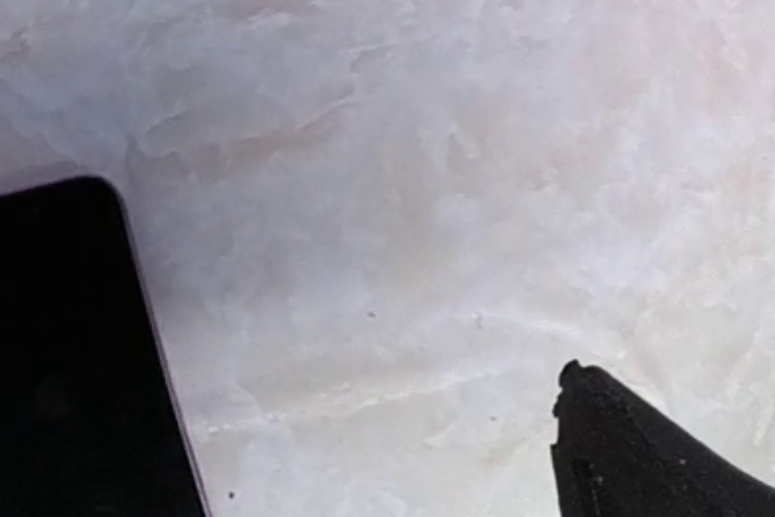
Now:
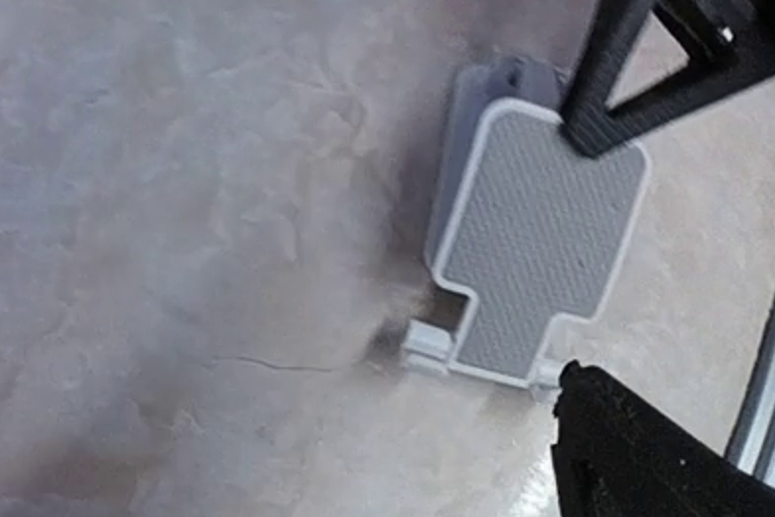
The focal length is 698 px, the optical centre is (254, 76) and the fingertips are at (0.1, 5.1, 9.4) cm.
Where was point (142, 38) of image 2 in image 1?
[753, 145]
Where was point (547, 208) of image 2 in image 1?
out of view
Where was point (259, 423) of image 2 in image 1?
out of view
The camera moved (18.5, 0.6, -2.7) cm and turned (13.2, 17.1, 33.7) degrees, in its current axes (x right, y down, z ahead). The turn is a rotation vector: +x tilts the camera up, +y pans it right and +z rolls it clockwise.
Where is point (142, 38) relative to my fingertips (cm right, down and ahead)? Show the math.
In image 1: (753, 145)
Lens distortion: too large to triangulate
Depth by eye ≈ 32.1 cm
Right of the camera = (x - centre x) × depth / focal length = (142 - 254) × 32.1 / 698 = -5.2 cm
Down from the camera = (y - centre y) × depth / focal length = (38 - 76) × 32.1 / 698 = -1.7 cm
From the fingertips = (right, down, depth) - fingertips = (-5.2, -1.7, 32.1) - (0.1, 5.1, 9.4) = (-5.3, -6.8, 22.7) cm
If I closed now, would that point be between the fingertips? no
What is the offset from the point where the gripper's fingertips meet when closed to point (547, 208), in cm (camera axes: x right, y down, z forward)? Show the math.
In image 1: out of view, so can't triangulate
Depth by eye ≈ 21.5 cm
Right of the camera ≈ 9.7 cm
Down from the camera ≈ 4.4 cm
From the fingertips = (right, down, depth) - fingertips = (9.7, 4.4, 21.5) - (0.1, 5.1, 9.4) = (9.6, -0.7, 12.1) cm
If I closed now, would that point be between the fingertips? no
